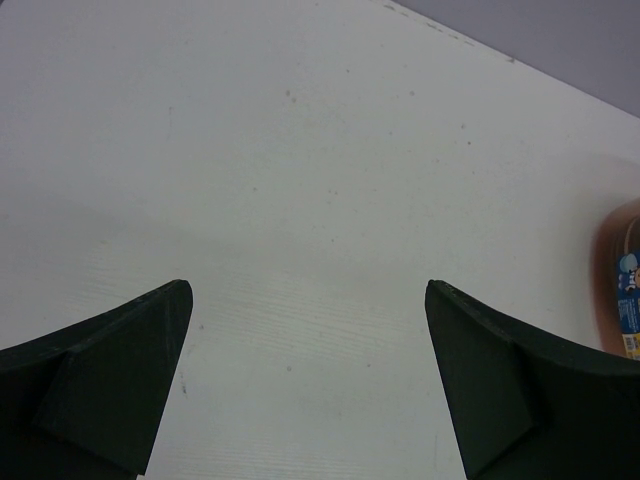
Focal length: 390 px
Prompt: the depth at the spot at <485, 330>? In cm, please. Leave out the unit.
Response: 9.6

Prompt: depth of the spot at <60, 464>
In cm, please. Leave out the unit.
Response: 7.9

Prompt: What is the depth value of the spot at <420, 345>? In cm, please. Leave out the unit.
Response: 42.8

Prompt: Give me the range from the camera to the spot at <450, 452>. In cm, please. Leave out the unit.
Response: 40.4

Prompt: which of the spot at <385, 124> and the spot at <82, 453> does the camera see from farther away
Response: spot at <385, 124>

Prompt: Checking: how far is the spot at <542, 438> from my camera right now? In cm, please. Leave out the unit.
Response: 7.3

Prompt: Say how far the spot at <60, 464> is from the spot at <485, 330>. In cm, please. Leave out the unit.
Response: 9.8

